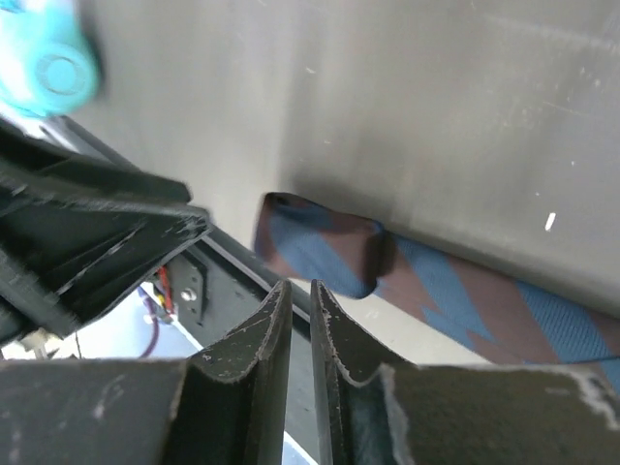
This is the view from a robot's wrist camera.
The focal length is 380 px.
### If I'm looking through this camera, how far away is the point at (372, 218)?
Roughly 21.4 centimeters

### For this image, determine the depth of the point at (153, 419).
Roughly 3.1 centimeters

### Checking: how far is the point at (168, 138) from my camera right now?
Roughly 33.1 centimeters

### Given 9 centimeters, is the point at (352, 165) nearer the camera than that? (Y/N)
N

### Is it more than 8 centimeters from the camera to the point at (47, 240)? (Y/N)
Y

